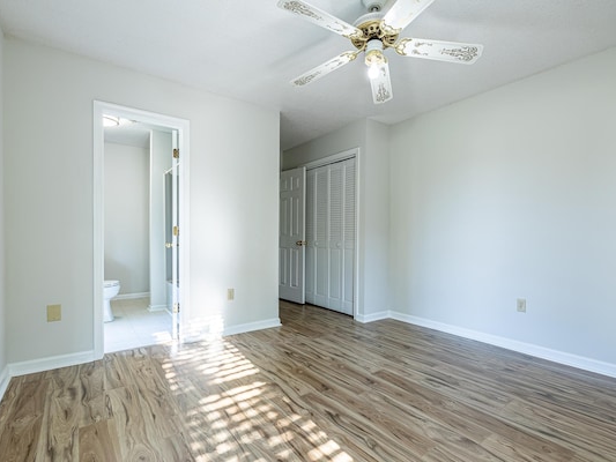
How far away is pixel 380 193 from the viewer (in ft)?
13.6

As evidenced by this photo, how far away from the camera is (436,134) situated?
3666 millimetres

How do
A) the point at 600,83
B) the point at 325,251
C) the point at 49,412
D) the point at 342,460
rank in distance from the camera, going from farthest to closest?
1. the point at 325,251
2. the point at 600,83
3. the point at 49,412
4. the point at 342,460

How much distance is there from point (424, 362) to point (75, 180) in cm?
309

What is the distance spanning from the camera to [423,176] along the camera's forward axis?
3.81 metres

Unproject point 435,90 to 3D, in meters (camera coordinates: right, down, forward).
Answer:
(1.22, -1.34, 3.19)

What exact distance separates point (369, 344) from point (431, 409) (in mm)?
1193

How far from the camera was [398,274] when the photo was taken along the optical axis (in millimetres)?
4090

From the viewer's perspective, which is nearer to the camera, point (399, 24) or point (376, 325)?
point (399, 24)

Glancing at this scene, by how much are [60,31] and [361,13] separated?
205 cm

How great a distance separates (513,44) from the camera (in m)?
2.38

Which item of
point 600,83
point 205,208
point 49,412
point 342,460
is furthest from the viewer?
point 205,208

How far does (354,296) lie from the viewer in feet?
13.7

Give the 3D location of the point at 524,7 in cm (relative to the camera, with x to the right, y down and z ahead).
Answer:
(131, -135, 200)

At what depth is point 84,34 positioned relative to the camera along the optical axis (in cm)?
248

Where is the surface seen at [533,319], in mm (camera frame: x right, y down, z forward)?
(1948, 762, 2839)

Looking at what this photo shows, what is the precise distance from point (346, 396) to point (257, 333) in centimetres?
159

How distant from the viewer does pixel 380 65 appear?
6.61ft

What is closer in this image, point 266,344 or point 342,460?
point 342,460

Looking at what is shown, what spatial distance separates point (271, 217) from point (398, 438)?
2.56m

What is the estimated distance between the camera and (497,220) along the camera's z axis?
10.2 feet

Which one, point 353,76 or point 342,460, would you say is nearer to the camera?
point 342,460

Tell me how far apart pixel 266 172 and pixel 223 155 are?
0.50m
